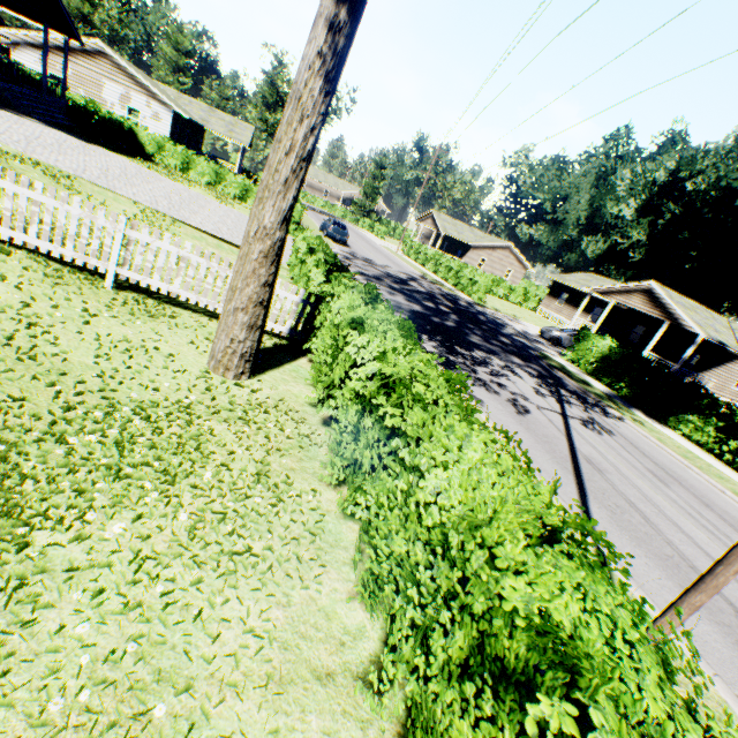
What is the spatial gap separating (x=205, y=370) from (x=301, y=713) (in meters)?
5.04

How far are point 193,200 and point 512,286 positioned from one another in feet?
119

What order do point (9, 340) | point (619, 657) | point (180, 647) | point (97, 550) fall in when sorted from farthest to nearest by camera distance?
point (9, 340) → point (97, 550) → point (180, 647) → point (619, 657)

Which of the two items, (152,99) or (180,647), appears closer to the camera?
(180,647)

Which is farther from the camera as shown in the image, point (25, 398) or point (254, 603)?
point (25, 398)

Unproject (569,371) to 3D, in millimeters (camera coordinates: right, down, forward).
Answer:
(10420, 150, 19219)

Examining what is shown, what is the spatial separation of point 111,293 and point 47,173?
7.74m

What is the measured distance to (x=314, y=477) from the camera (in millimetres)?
5234

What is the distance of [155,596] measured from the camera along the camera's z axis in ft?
10.5

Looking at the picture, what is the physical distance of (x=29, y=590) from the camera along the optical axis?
112 inches

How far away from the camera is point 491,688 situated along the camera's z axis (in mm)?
2248

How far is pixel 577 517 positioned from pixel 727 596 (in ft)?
21.1

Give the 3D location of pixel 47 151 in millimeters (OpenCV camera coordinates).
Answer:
(-12184, -8247, 14000)

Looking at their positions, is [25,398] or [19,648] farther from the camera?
[25,398]

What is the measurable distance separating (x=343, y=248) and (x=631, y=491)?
2606 cm

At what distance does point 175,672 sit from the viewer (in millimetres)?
2801

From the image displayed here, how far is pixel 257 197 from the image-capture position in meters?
5.62

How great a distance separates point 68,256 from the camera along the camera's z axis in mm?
7086

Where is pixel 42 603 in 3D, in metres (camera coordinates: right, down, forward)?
(-2.48, 1.78, 2.79)

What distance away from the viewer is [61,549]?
3.20 metres

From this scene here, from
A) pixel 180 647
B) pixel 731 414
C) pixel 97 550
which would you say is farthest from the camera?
pixel 731 414

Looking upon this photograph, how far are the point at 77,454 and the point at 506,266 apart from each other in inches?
2274

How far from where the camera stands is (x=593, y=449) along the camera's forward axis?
10.6 meters
